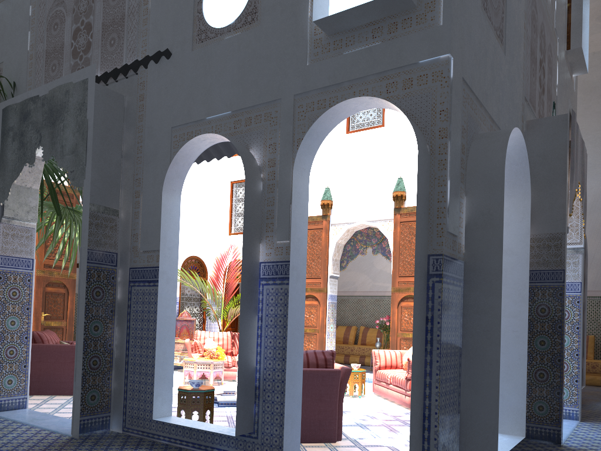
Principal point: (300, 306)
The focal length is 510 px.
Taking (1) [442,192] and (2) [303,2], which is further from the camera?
(2) [303,2]

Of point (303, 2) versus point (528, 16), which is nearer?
point (303, 2)

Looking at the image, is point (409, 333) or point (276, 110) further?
point (409, 333)

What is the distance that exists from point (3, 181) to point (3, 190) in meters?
0.07

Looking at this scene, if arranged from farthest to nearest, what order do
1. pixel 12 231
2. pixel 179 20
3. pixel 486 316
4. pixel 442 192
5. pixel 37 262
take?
1. pixel 37 262
2. pixel 12 231
3. pixel 179 20
4. pixel 486 316
5. pixel 442 192

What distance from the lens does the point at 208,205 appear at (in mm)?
8992

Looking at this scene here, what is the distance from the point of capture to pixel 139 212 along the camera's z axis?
3431mm

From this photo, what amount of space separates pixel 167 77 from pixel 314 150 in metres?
1.34

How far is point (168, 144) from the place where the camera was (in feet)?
10.8

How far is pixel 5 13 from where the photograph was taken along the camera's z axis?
457cm

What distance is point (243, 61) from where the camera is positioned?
2956 mm

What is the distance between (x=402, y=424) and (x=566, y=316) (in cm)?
173

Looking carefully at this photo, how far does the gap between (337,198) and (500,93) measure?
4.96m

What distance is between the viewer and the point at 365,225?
781cm

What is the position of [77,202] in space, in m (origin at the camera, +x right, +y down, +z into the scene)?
(-2.98, -1.39, 6.85)

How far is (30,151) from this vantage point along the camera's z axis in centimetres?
369

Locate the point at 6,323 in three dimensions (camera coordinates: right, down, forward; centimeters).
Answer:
(-228, 13, 398)

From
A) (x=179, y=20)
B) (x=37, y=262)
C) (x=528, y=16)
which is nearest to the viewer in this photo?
(x=179, y=20)

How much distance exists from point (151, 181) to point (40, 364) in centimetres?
290

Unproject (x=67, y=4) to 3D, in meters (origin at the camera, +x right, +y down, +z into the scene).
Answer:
(-1.82, -2.36, 4.02)

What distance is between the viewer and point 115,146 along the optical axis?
3517 mm

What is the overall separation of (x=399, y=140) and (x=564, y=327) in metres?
4.66

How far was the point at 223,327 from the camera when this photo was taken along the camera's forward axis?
362 inches
